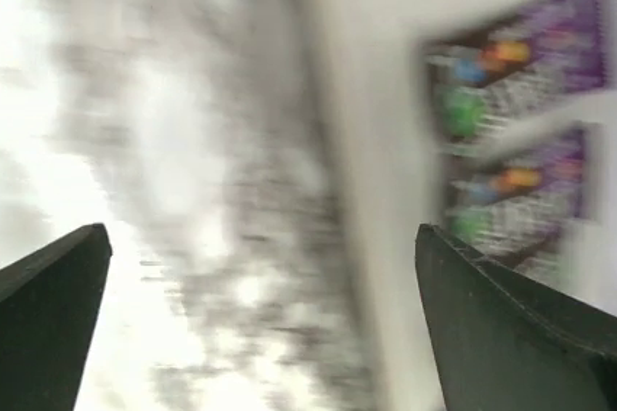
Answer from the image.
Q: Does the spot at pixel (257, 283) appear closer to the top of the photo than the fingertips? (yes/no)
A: No
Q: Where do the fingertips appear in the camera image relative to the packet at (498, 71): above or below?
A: Below
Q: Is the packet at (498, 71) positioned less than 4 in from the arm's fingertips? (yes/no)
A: No
